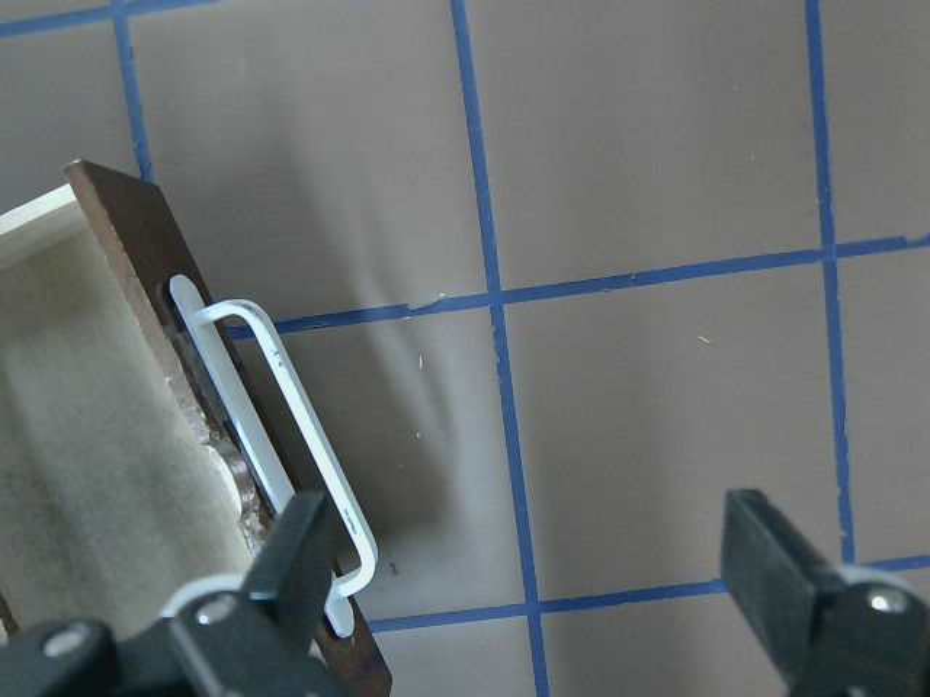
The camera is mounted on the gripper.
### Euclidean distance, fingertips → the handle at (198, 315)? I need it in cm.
About 24.0 cm

